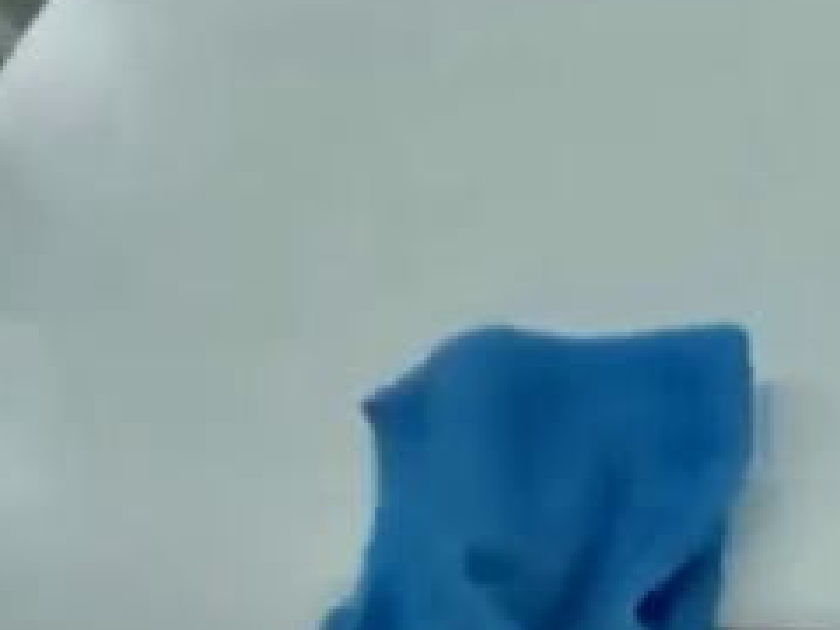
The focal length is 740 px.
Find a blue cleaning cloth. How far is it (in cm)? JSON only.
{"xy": [558, 477], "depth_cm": 11.3}
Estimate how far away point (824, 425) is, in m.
0.13
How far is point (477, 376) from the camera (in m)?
0.12
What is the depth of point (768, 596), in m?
0.12
